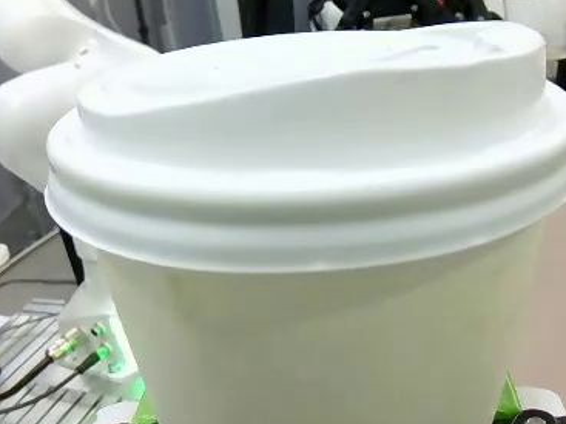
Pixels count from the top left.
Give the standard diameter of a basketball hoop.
18 inches (about 46 cm)

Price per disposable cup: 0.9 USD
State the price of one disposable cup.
One disposable cup costs 0.9 USD.

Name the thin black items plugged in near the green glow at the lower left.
Cables with connectors

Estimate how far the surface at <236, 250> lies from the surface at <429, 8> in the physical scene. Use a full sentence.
In the real scene, the surface at <429, 8> and the surface at <236, 250> are separated by 40 centimetres, point to point.

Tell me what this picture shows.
A close-up of a pale disposable cup with a white lid, with white robotic-looking equipment, cables and green lights behind it.

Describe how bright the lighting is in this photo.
The scene is brightly lit, with some white areas looking washed out.

